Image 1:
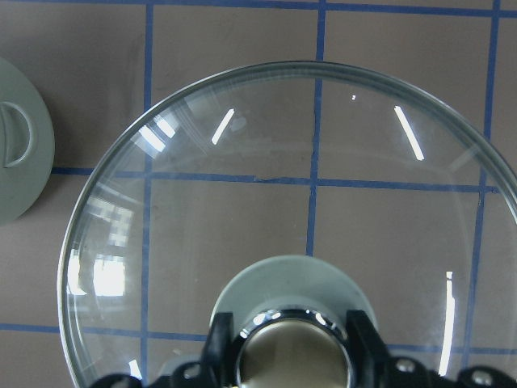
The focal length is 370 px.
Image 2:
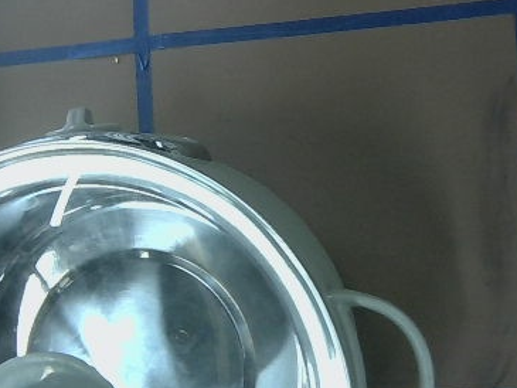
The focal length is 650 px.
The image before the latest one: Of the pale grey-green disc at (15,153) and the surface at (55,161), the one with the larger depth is the surface at (55,161).
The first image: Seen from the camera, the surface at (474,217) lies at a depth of 52.4 cm.
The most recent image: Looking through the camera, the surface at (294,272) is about 27.8 cm away.
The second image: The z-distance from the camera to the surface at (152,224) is 36.0 cm.
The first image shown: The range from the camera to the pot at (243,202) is 52.9 cm.
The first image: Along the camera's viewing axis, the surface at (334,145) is 51.3 cm out.
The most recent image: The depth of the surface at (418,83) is 40.4 cm.
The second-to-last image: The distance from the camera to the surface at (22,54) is 52.0 cm.
